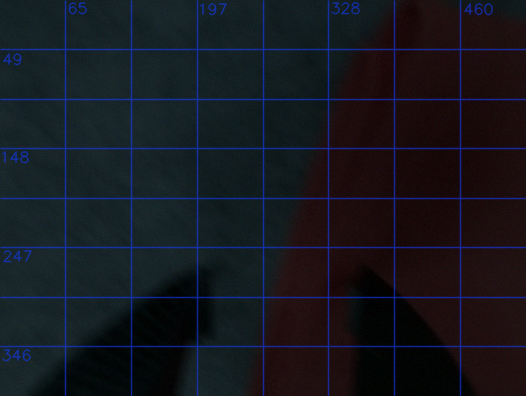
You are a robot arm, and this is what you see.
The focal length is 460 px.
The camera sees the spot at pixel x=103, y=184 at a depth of 0.126 m.
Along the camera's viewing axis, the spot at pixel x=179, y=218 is 0.134 m out.
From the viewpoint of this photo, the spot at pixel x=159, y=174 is 0.127 m away.
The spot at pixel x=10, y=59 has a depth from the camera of 0.108 m.
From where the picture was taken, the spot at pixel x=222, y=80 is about 0.116 m away.
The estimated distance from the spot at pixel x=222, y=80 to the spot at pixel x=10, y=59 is 0.051 m.
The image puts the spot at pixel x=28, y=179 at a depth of 0.123 m.
